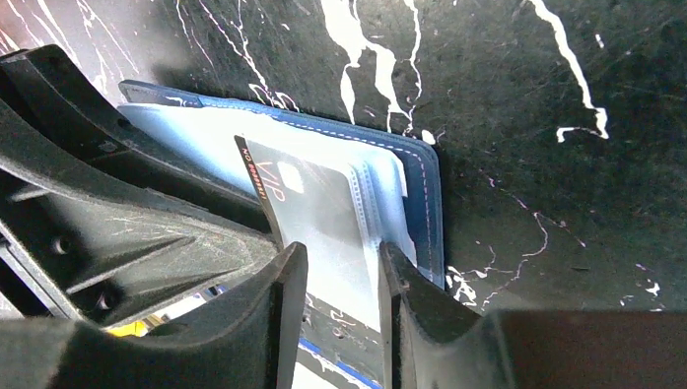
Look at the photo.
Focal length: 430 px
* **straight-line distance pixel (47,39) to pixel (556,12) (centimetres):** 27.6
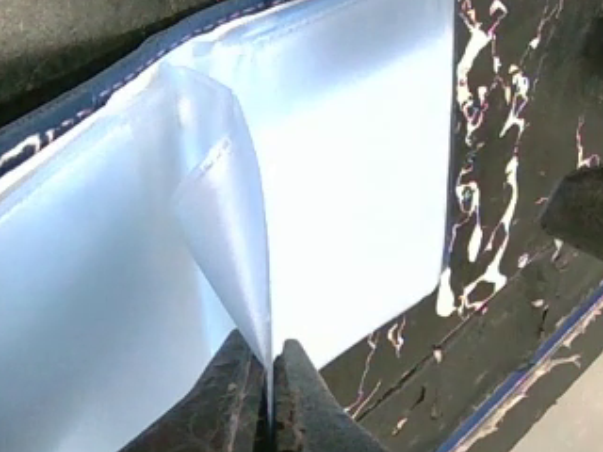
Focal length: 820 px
* **straight-line distance pixel (366,403) to pixel (566,145) (centimetres):** 11.1
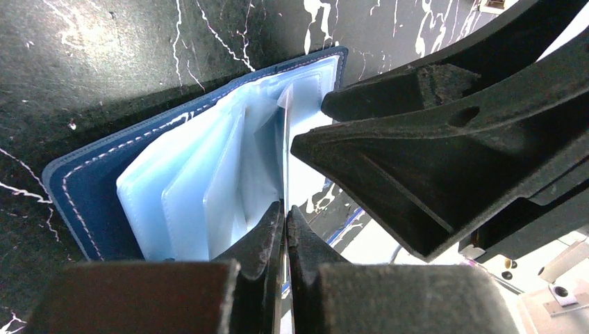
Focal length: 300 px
* **straight-line distance pixel (27,131) to pixel (469,122) (centimetres):** 12.6
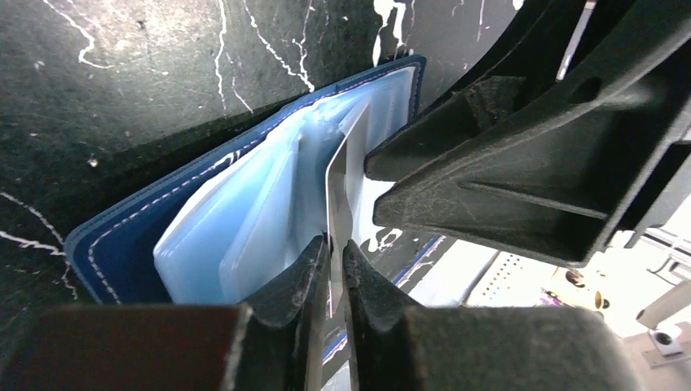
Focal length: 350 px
* **straight-line distance pixel (553,214) to pixel (108,37) (centimetres):** 14.7
